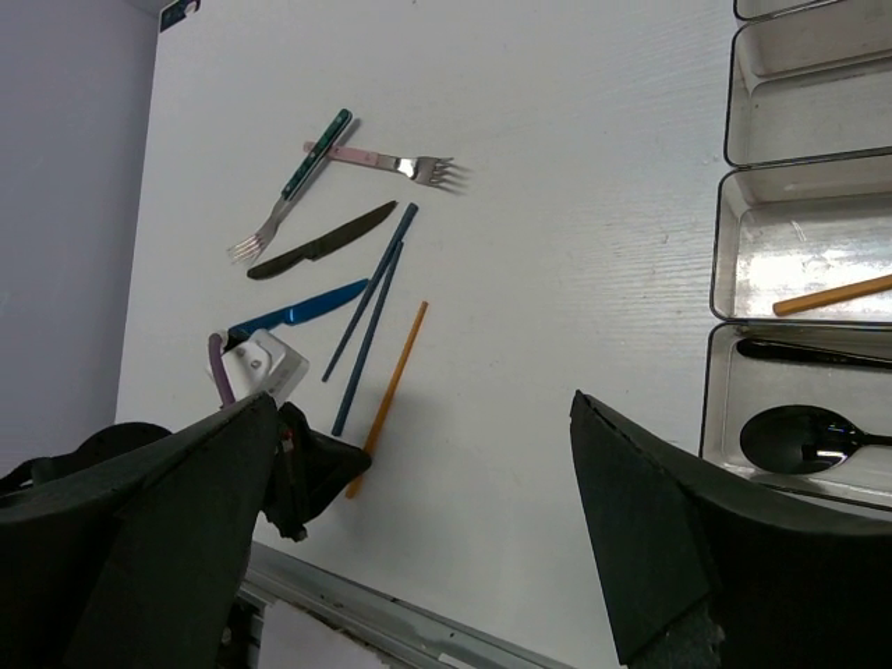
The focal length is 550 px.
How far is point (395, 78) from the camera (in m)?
0.508
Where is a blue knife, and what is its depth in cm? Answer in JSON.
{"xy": [300, 311], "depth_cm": 55.2}
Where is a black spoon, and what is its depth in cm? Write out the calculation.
Pixel: (799, 439)
Edges: (816, 407), (816, 473)
Apparent size = 473 - 407 = 66 px
True size: about 3.4 cm
Distance = focal length * true size / apparent size = 550 * 3.4 / 66 = 28.3 cm
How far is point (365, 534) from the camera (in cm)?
47.6
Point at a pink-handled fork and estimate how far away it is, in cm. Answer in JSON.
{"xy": [393, 162], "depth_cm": 49.3}
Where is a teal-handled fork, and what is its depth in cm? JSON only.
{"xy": [296, 187], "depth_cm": 56.0}
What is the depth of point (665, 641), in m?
0.086
